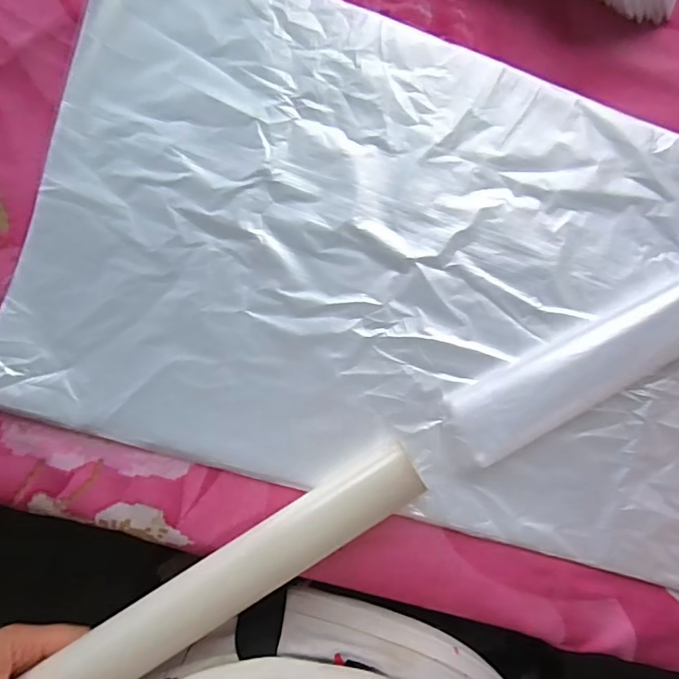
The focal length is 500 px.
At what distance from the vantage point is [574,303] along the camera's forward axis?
332 mm

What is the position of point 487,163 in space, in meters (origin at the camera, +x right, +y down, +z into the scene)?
(0.102, -0.117, 0.341)

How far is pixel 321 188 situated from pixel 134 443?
0.664 feet

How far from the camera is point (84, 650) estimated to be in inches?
12.24

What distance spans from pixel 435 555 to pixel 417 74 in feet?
1.050

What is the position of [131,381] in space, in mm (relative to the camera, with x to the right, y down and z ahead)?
(-126, 29, 339)

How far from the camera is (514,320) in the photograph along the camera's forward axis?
0.334 meters

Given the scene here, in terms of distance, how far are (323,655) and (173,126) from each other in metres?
0.348

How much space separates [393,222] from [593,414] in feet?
0.614

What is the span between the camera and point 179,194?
34.7cm

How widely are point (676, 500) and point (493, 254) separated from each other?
0.709ft

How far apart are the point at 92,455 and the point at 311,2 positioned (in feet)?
1.048

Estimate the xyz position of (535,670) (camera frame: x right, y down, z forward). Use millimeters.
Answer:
(166, 280, 378)

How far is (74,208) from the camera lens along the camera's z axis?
0.348 meters

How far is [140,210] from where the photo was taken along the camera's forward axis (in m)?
0.348

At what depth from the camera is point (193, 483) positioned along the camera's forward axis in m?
0.338

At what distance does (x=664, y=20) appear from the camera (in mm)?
346

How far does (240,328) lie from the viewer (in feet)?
1.129
